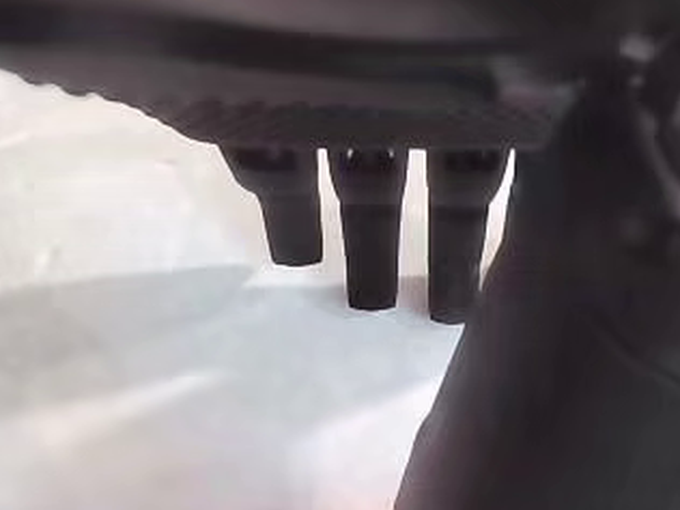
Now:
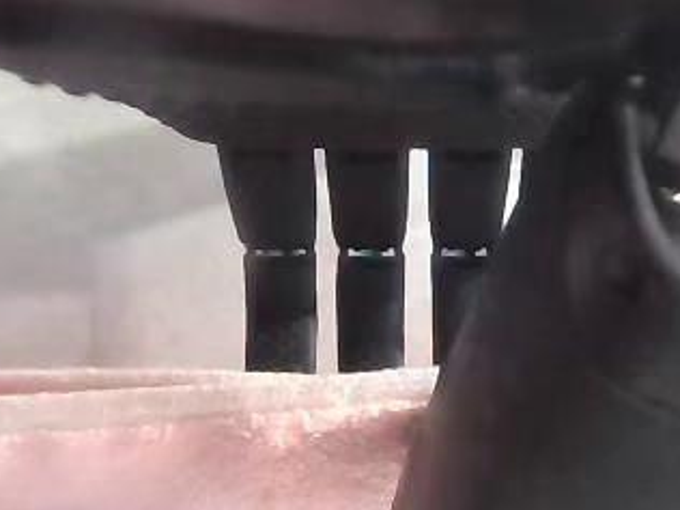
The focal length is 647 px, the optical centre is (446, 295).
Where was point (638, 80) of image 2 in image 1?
on the gripper
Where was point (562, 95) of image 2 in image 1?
on the gripper
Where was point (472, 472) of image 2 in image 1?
on the gripper
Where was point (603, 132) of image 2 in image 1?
on the gripper
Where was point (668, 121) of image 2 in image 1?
on the gripper
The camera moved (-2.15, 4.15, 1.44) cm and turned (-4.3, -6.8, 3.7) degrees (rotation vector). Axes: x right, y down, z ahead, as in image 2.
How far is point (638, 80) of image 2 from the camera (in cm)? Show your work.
Match in image 1: it moves with the camera, so can't triangulate
Depth ~ 6.5 cm
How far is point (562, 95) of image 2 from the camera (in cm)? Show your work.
Match in image 1: it moves with the camera, so can't triangulate
Depth ~ 6.8 cm
